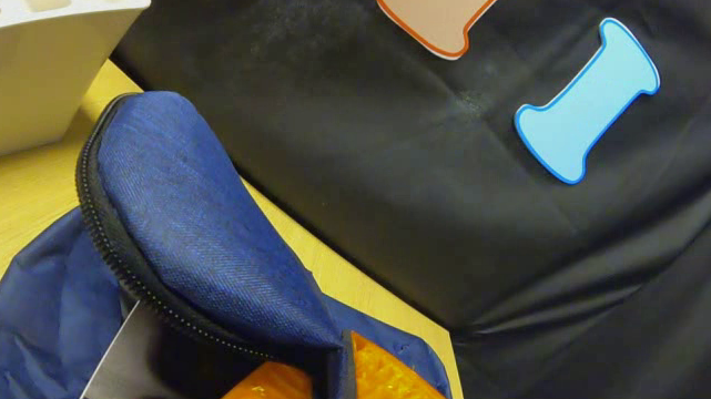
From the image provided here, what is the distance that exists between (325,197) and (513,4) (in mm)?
412

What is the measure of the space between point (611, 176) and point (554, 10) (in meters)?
0.308

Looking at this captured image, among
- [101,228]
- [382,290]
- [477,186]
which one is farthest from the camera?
[382,290]

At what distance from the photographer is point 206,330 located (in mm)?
96

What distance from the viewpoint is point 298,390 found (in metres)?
0.091

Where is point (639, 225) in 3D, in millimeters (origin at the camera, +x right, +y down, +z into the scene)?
(531, 61, 505)

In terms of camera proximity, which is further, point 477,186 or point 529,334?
point 529,334

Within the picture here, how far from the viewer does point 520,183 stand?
48.9 cm

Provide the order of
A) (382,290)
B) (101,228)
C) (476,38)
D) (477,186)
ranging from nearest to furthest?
(101,228)
(476,38)
(477,186)
(382,290)

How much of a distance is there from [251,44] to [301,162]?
0.679ft

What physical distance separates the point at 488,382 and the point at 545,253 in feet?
1.419

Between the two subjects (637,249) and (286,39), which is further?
(637,249)

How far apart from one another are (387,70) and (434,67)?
61 mm

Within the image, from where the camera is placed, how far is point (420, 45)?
41.0cm

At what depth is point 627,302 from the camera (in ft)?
1.902

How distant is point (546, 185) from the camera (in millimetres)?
486

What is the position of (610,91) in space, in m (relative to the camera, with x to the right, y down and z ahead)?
(0.390, -0.180, 0.412)

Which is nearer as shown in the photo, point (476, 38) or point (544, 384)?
point (476, 38)

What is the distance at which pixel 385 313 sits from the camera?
1.737ft

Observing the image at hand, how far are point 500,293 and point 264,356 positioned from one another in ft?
1.885

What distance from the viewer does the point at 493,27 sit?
0.383m

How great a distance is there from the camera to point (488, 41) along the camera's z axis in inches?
15.57

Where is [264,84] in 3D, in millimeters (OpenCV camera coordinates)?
(-127, -182, 461)
